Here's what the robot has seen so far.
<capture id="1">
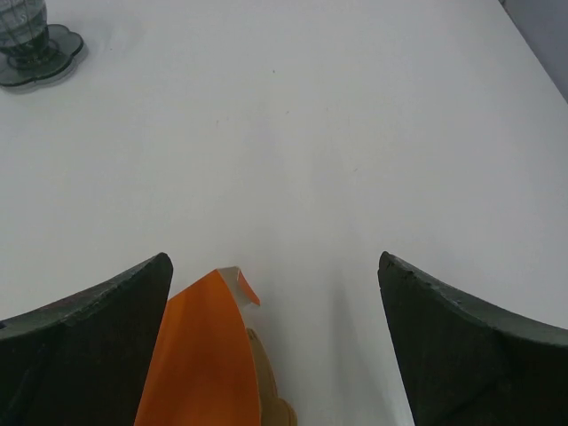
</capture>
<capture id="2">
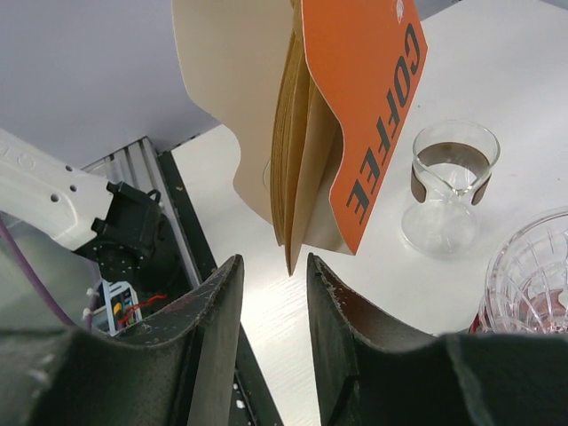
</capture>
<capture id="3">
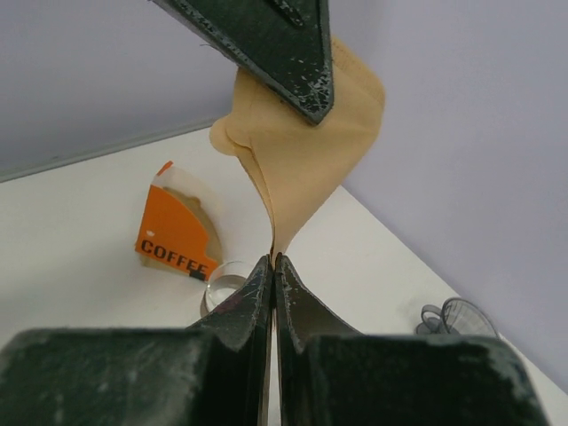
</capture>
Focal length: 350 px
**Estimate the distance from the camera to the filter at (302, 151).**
14.3 cm

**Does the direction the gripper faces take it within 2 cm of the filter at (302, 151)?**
no

